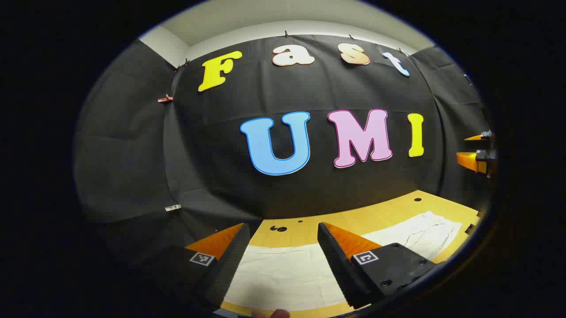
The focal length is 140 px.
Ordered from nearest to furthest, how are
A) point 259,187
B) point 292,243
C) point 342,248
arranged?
point 342,248 < point 292,243 < point 259,187

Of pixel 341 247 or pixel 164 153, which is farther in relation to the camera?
pixel 164 153

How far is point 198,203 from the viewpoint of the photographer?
0.70 m

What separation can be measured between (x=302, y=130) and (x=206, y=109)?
544 millimetres

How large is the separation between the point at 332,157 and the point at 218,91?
736mm

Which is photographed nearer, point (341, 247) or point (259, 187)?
point (341, 247)

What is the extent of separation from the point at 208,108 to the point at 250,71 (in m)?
0.33

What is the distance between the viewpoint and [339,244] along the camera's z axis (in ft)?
0.30

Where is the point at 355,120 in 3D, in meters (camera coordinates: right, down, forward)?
(0.361, -0.233, 0.612)

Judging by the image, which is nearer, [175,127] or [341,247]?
[341,247]

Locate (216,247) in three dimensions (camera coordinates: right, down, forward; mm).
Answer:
(-53, 79, 85)

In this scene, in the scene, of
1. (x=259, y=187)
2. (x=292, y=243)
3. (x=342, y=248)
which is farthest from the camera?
(x=259, y=187)

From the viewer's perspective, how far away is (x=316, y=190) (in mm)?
724

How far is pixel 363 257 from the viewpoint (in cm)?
6.1

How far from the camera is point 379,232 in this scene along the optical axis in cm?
44.8

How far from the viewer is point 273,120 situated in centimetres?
64.8

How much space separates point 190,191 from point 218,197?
0.582ft

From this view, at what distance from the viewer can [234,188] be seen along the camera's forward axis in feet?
2.41

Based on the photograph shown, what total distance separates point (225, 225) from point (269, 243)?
0.34 m

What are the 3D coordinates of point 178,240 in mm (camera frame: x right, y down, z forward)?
(-590, 507, 516)

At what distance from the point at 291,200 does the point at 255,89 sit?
2.281ft

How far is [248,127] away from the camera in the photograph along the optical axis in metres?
0.66

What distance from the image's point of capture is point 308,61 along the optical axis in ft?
1.87
